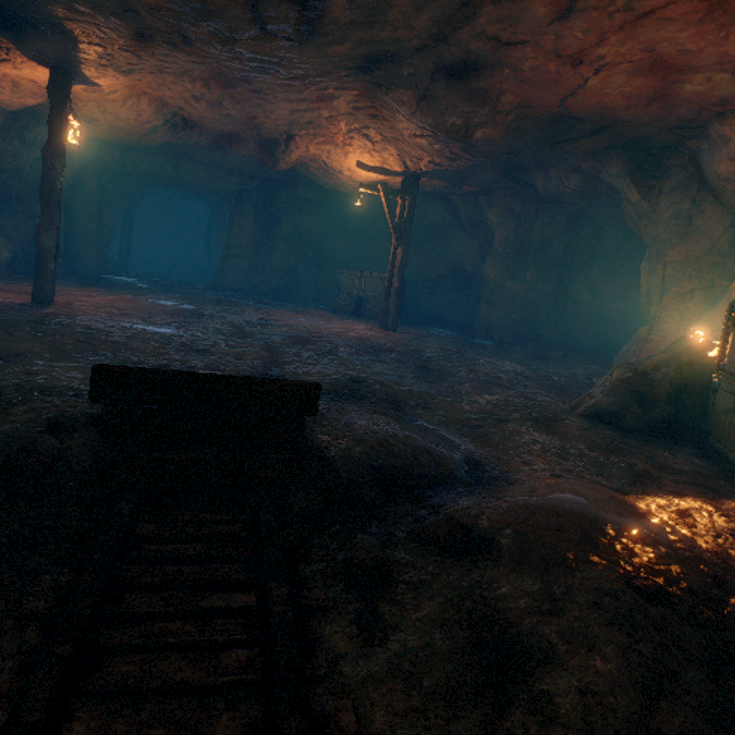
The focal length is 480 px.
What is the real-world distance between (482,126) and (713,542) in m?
7.67

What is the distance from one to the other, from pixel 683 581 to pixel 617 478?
5.79 feet

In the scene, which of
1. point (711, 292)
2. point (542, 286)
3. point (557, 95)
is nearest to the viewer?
point (557, 95)

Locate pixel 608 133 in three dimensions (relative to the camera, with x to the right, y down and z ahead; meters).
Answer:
(5.02, -4.89, 9.69)

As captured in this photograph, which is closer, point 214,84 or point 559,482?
point 559,482

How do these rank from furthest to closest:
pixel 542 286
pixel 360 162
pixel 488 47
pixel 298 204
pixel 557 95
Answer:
1. pixel 298 204
2. pixel 542 286
3. pixel 360 162
4. pixel 557 95
5. pixel 488 47

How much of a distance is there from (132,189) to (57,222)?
13868 millimetres

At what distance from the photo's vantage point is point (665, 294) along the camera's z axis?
1050 cm

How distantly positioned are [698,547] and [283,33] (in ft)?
24.1

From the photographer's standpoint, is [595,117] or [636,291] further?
[636,291]

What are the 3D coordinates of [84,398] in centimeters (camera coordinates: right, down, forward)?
(-238, 25, 401)

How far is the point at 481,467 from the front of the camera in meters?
4.28

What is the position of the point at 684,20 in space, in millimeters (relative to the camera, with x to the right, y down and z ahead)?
(3669, -4023, 5269)

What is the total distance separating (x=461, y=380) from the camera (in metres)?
8.17

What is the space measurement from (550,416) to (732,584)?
3.21m

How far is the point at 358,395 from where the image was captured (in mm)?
5932

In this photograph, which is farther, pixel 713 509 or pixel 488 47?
pixel 488 47

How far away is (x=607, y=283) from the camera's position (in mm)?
17607

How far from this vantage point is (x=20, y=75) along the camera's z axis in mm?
9912

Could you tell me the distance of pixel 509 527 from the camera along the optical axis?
2.94 meters

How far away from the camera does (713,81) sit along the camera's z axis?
704 centimetres

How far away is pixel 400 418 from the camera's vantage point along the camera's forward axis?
5.40 meters

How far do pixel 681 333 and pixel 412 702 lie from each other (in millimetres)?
10932
